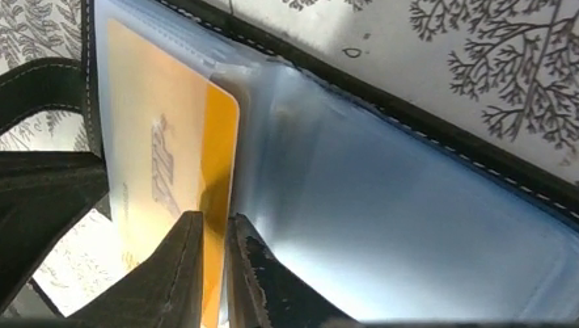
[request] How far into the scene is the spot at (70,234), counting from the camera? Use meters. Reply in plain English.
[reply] Around 0.253 m.
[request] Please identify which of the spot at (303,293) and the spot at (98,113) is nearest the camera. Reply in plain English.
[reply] The spot at (303,293) is closer.
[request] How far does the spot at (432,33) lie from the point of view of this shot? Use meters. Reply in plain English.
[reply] I'd estimate 0.108 m.
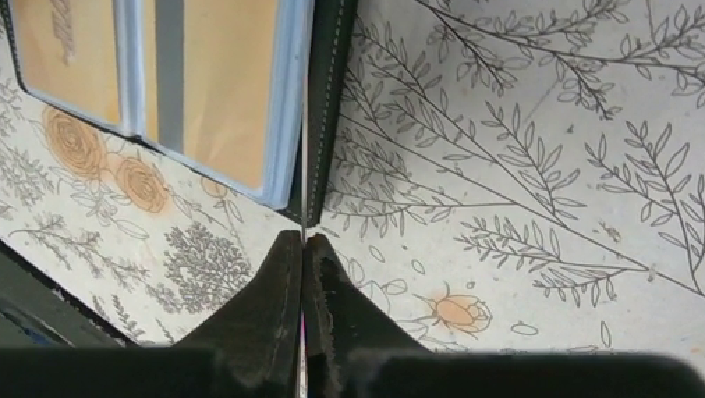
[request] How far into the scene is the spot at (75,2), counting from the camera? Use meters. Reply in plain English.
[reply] Around 0.208 m.
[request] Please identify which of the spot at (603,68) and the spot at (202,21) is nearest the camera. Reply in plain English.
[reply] The spot at (603,68) is closer.
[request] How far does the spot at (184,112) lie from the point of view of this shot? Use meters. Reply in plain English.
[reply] I'd estimate 0.210 m.
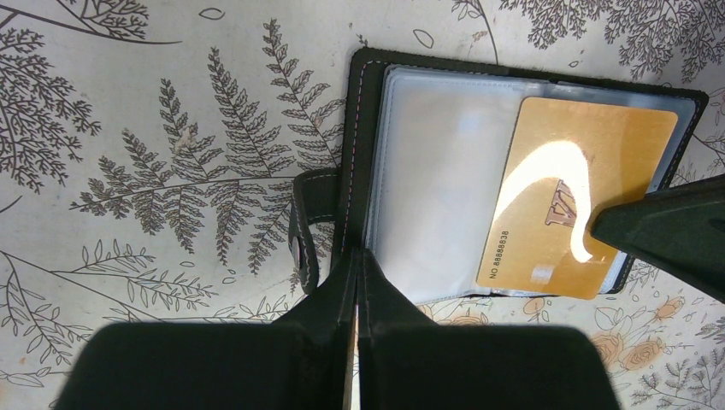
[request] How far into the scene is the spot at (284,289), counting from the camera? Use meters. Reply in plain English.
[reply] Around 0.154 m.
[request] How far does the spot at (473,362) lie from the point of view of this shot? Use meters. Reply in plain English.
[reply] I'd estimate 0.032 m.
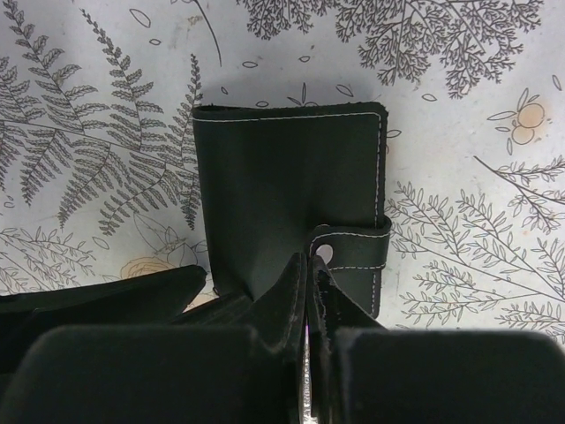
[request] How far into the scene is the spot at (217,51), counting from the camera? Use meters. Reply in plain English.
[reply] Around 0.149 m.
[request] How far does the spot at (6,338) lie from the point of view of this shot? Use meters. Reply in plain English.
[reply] I'd estimate 0.133 m.
